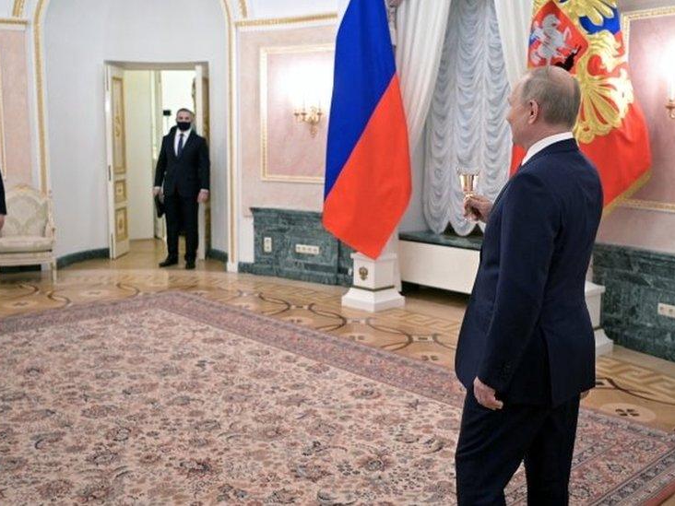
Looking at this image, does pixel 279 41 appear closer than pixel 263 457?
No

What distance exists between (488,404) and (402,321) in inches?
153

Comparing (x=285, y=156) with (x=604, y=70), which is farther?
(x=285, y=156)

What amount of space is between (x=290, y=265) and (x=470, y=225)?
76.9 inches

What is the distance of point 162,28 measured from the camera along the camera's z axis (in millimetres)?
8299

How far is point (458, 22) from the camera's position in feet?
20.7

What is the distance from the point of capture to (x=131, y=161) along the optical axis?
32.4 ft

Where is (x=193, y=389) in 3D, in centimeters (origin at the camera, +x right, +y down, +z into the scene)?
(-79, 74, 406)

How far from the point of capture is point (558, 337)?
1.87 metres

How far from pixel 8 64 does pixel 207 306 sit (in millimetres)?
3363

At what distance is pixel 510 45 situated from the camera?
17.0 ft

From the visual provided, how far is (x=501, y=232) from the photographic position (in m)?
1.86

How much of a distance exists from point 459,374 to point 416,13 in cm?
435

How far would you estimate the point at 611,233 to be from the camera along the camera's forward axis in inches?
202

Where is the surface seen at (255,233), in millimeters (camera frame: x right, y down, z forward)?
(-834, -198, 7633)

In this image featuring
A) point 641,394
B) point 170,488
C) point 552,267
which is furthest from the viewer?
point 641,394

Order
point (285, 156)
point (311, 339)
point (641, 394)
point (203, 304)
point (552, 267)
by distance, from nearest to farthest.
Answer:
point (552, 267), point (641, 394), point (311, 339), point (203, 304), point (285, 156)

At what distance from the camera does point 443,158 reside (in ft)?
21.5

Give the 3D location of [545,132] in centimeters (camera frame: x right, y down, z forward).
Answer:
(51, -29, 187)

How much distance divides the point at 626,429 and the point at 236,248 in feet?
15.9

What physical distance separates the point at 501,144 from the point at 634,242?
1.48 meters

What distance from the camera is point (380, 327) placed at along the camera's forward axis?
5.55 m
